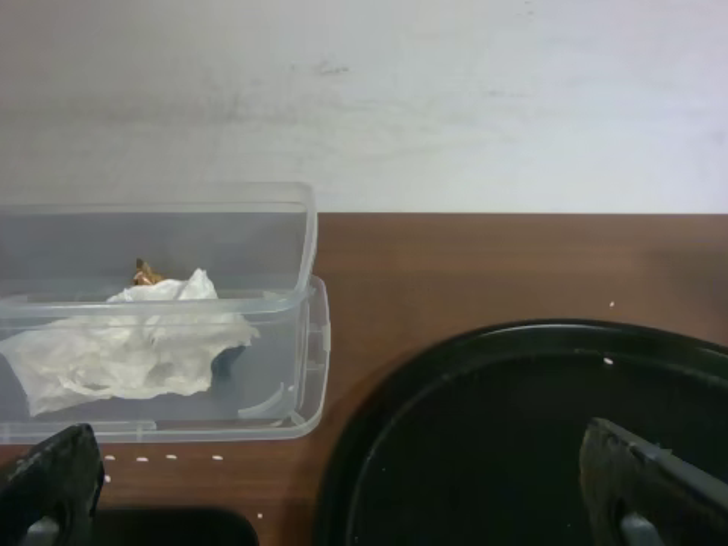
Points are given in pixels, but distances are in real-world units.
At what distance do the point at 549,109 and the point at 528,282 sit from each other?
22.0 centimetres

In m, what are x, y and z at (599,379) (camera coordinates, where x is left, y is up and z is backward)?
(-0.168, -0.077, -0.357)

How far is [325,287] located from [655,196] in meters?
0.448

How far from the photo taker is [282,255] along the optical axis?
1.460 feet

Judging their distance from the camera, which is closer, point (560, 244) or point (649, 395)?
point (649, 395)

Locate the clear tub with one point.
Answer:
(290, 228)

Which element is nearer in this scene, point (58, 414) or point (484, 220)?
point (58, 414)

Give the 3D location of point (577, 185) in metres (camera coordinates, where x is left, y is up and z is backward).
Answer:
(-0.260, 0.107, -0.612)

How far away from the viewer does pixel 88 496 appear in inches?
3.52

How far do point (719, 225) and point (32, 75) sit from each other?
2.701 feet

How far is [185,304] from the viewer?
25.6 centimetres

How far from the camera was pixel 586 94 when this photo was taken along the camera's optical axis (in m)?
0.559

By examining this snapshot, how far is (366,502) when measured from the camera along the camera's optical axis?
26.7 centimetres

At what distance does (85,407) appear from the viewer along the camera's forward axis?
301mm

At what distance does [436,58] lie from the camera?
538 millimetres

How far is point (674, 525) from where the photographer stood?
2.82 inches

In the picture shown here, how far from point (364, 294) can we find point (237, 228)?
129mm

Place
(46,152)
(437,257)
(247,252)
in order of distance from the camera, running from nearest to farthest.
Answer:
(247,252) < (437,257) < (46,152)
